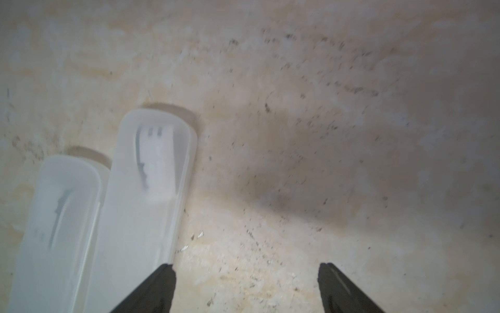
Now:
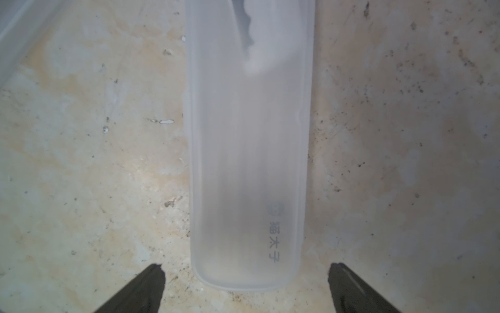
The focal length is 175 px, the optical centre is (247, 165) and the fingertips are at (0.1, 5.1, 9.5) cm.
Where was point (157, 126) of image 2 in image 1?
[180, 254]
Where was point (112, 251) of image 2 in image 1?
out of view
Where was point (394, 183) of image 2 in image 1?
[360, 200]
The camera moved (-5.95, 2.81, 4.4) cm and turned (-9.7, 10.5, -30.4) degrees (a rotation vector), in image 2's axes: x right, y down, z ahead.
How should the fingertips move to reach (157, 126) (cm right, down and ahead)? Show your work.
In image 1: (180, 254)
Lens distortion: small, but non-square pixels can throw off triangulation
Depth by eye ≈ 12.2 cm
Right of the camera ≈ -6.2 cm
Down from the camera ≈ -2.5 cm
From the fingertips = (right, down, depth) - fingertips = (-6.2, -2.5, 12.2) - (0.1, 5.1, 9.5) = (-6.3, -7.6, 2.7) cm
If I closed now, would that point be between the fingertips? no
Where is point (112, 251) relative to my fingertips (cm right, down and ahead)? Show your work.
In image 1: out of view, so can't triangulate
Depth by eye ≈ 13.2 cm
Right of the camera ≈ -10.2 cm
Down from the camera ≈ 6.0 cm
From the fingertips = (right, down, depth) - fingertips = (-10.2, 6.0, 13.2) - (0.1, 5.1, 9.5) = (-10.3, 0.9, 3.7) cm
If I closed now, would that point be between the fingertips? no
